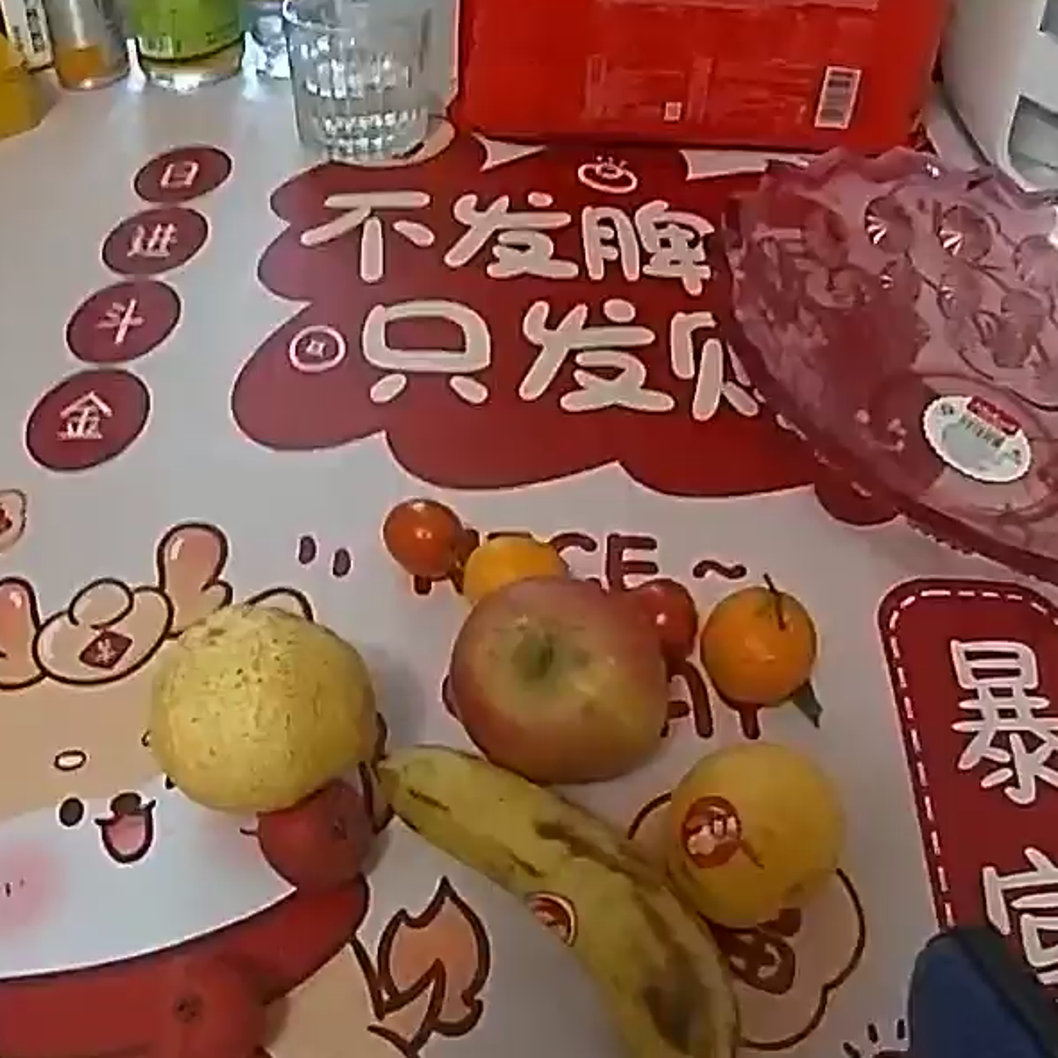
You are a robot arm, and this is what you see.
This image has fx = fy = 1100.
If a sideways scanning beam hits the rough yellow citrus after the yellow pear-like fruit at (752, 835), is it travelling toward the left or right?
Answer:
Left
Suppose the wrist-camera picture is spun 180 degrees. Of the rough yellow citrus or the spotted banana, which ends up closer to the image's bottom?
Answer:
The rough yellow citrus
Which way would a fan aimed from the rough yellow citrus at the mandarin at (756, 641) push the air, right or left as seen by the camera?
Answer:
Right
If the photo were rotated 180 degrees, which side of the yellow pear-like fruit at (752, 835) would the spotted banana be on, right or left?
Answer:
Right
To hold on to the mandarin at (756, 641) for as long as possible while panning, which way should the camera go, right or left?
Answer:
Right
